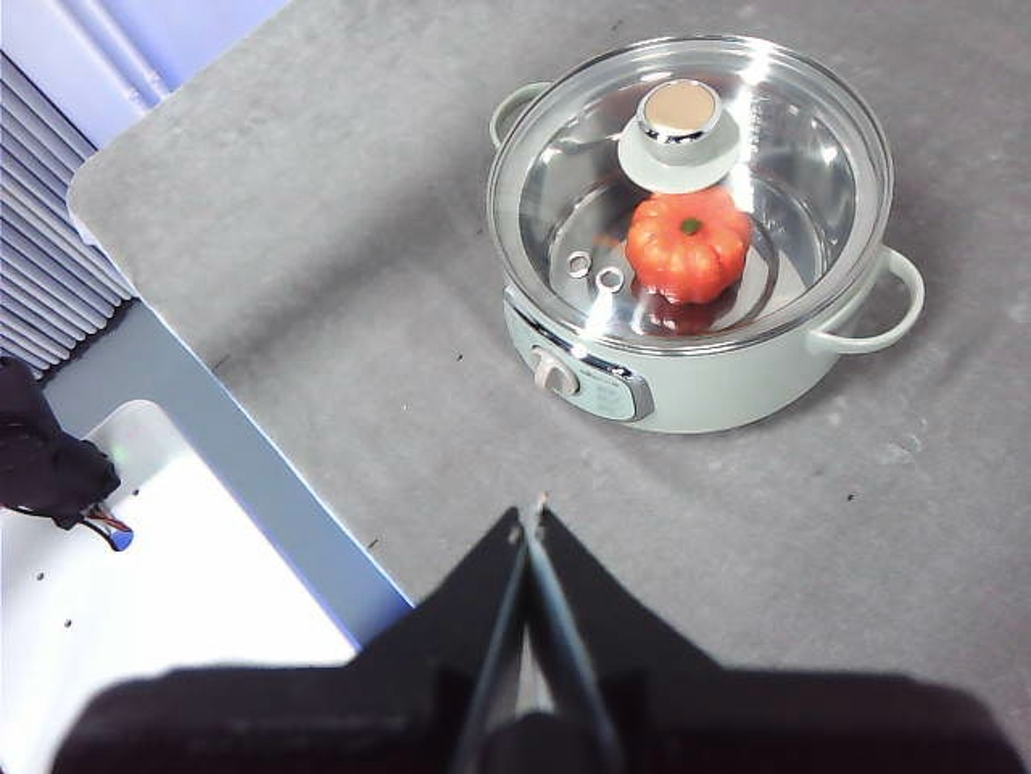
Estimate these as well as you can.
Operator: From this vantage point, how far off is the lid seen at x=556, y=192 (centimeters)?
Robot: 53.0 centimeters
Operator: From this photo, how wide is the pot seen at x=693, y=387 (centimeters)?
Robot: 22.9 centimeters
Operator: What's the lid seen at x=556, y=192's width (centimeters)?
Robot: 24.0 centimeters
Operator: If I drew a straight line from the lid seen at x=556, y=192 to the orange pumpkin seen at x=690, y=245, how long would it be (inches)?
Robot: 4.6 inches
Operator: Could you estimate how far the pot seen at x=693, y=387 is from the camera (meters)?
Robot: 0.426 meters
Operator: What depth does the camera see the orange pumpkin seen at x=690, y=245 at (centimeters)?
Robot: 46.6 centimeters
